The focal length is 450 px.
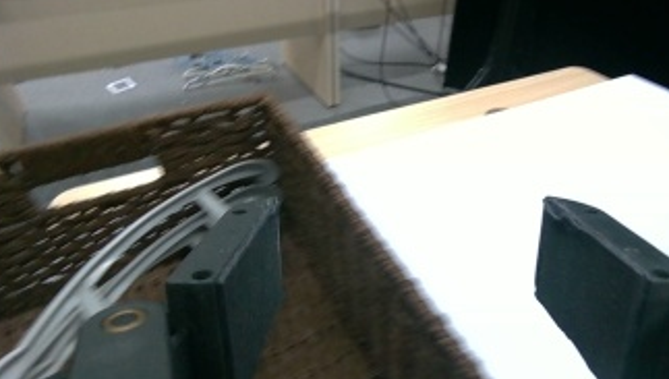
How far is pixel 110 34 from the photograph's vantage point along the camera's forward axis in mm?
1450

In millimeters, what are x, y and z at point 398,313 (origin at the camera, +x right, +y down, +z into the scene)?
(32, 62, 222)

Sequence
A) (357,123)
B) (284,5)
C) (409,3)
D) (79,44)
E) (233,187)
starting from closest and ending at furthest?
1. (233,187)
2. (357,123)
3. (79,44)
4. (284,5)
5. (409,3)

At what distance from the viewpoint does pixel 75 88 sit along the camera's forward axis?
211.7 centimetres

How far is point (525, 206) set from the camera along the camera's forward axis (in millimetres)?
428

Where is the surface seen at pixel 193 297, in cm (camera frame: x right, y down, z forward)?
(-2.2, 1.7, 7.3)

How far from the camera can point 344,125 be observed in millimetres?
591

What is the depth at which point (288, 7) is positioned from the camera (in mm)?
1662

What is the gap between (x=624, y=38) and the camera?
44.41 inches

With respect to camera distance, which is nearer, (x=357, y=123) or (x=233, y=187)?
(x=233, y=187)

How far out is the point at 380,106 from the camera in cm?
193.1

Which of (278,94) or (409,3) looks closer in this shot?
(409,3)

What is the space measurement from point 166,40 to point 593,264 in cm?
165.4

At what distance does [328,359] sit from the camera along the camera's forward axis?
11.78 inches

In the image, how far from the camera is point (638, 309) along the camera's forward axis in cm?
6.7

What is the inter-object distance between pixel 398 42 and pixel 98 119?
4.976 feet

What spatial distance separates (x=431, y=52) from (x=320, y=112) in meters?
0.67

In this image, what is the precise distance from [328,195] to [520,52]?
1452 mm

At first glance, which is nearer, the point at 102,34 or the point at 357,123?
the point at 357,123

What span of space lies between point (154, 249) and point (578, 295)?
11.39 inches

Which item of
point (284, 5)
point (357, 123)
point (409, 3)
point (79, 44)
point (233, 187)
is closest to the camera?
point (233, 187)

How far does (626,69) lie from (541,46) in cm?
32.2

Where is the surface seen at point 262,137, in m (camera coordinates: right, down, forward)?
(-0.058, -0.042, 0.370)
